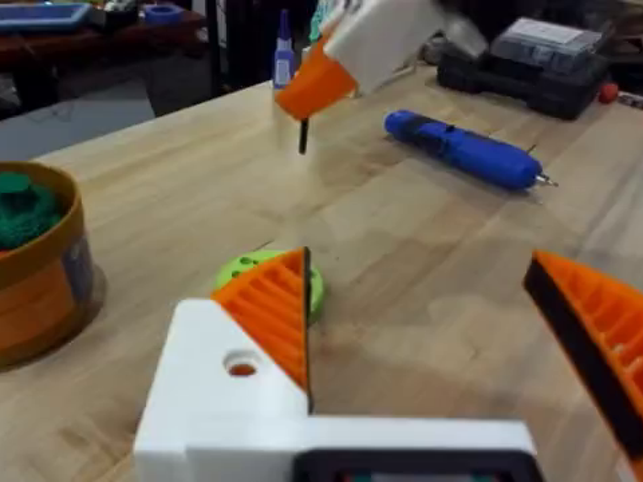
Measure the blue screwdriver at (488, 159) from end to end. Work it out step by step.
Real span ~ 22.3 cm
Endpoints: (384, 122), (556, 184)
Apparent span = sqrt((556 - 384)**2 + (184 - 122)**2) = 183 px
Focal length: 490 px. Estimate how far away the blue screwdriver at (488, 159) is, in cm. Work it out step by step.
Depth = focal length * real span / apparent span = 490 * 22.3 / 183 = 59.7 cm
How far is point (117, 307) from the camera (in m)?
0.399
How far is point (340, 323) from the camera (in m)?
0.394
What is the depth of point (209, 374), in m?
0.106
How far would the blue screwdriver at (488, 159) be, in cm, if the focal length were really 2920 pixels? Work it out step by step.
Depth = focal length * real span / apparent span = 2920 * 22.3 / 183 = 355.8 cm
